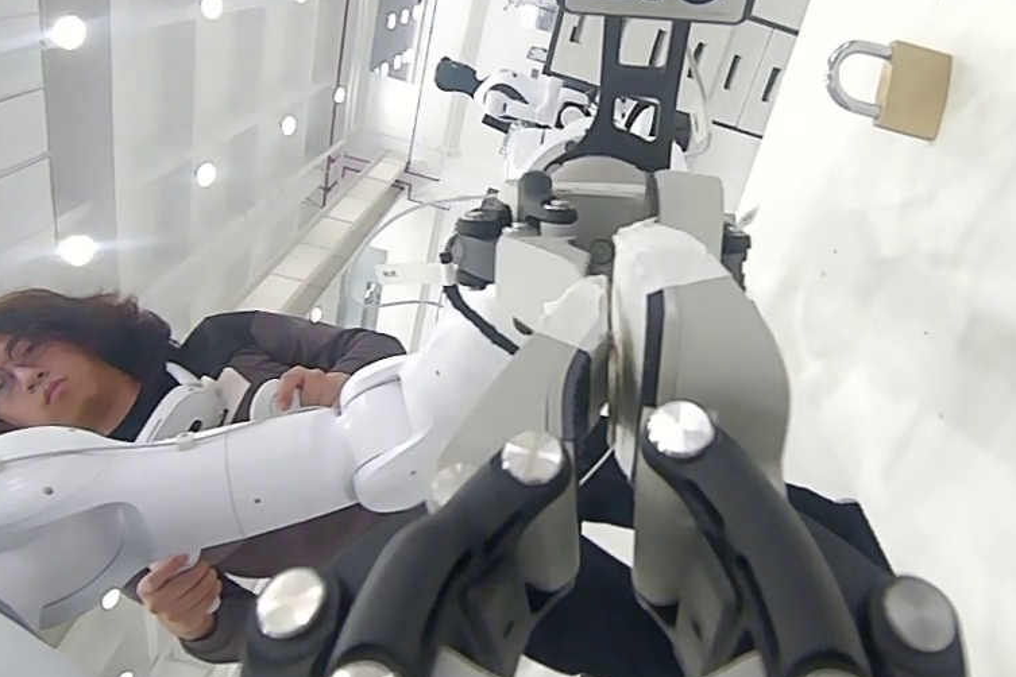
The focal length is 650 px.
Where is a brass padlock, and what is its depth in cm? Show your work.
Location: (912, 92)
Edges: (876, 122), (898, 42)
Size in the image = sqrt((898 - 876)**2 + (122 - 42)**2) = 83 px
True size ~ 4.1 cm
Depth = focal length * true size / size in the image = 650 * 4.1 / 83 = 32.1 cm
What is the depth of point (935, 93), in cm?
32.3
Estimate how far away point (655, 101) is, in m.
0.25
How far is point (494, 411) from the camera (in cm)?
9.7
